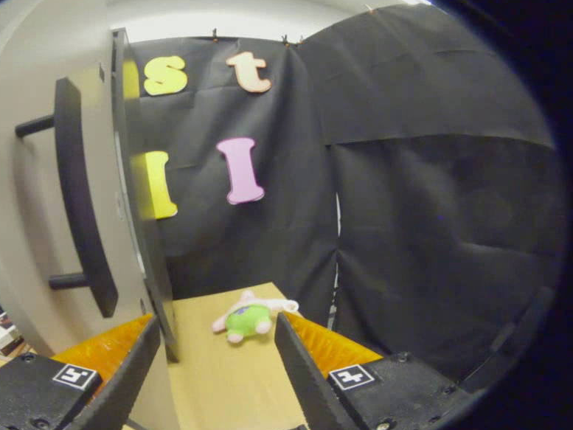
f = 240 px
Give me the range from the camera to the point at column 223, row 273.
Somewhere near 1006 mm.
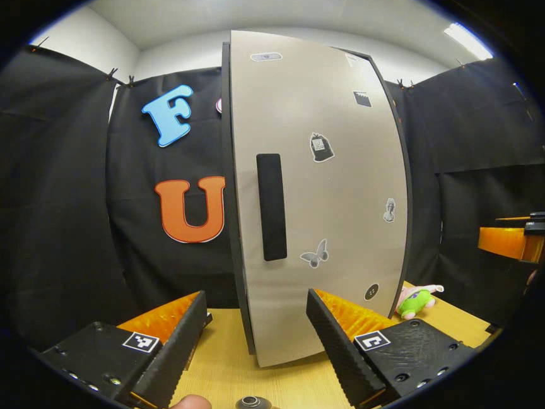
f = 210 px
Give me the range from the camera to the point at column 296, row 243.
Somewhere near 326 mm.
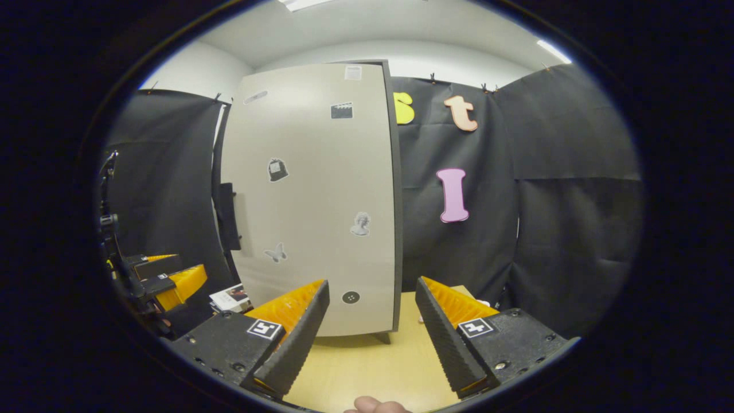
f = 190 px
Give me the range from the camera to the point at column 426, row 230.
Somewhere near 933 mm.
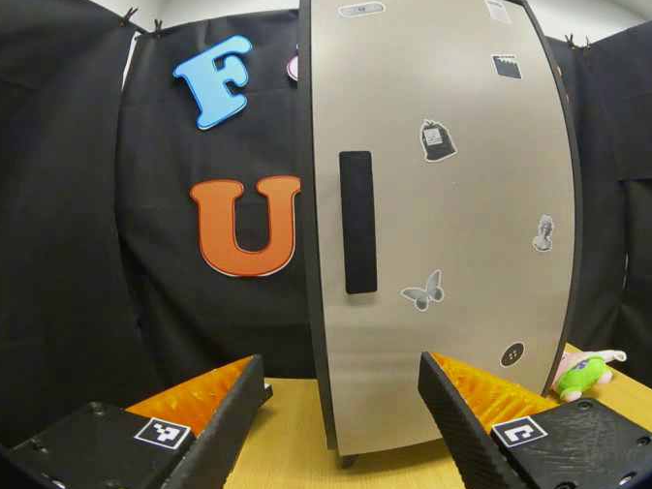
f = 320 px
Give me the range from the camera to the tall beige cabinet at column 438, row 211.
Somewhere near 315 mm.
